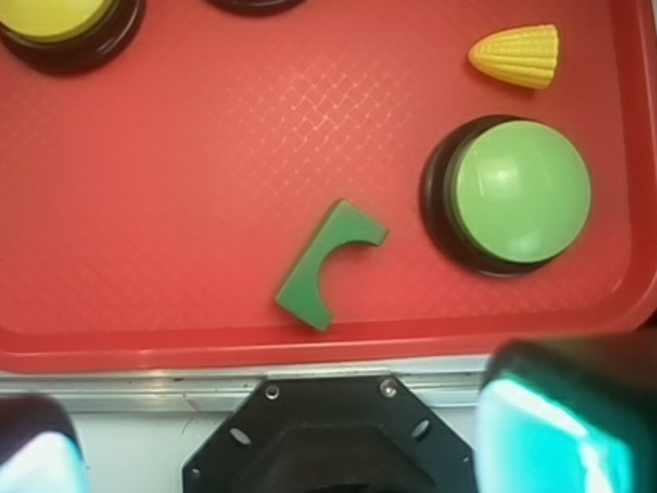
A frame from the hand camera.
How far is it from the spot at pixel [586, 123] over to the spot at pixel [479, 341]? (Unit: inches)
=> 5.8 inches
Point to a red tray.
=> [171, 166]
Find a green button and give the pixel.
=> [520, 190]
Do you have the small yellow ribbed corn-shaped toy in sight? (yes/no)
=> yes
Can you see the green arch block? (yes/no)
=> yes
